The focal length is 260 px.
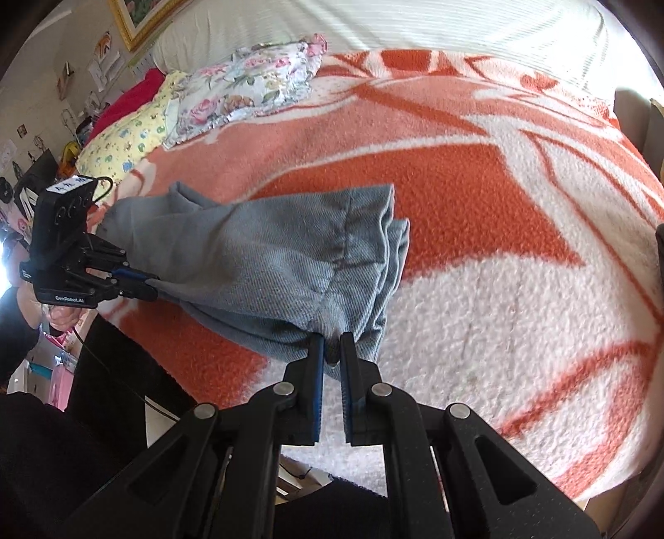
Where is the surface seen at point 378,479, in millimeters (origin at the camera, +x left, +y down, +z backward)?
(-30, 129, -118)

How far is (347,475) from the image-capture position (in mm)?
127

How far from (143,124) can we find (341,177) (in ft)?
2.342

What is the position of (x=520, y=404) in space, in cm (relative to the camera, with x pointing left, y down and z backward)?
(-11.0, 7.6, -10.1)

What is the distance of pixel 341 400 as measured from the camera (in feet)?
0.456

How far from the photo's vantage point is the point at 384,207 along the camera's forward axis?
5.93 inches

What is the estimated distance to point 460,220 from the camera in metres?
0.174

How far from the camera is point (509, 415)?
3.96 inches

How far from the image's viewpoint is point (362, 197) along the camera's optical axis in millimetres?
162

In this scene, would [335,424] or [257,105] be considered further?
[257,105]

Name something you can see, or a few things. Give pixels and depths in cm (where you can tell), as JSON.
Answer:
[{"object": "white striped sheet", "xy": [373, 25]}, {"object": "pants", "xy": [270, 265], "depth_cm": 15.2}]

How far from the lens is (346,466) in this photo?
0.127 m

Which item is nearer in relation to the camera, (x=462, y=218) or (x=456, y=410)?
(x=456, y=410)

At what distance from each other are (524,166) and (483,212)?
0.368 ft

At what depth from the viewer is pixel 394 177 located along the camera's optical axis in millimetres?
226

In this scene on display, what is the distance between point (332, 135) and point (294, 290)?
10.61 inches

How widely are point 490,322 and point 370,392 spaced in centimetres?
10.0

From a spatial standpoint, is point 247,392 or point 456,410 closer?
point 456,410
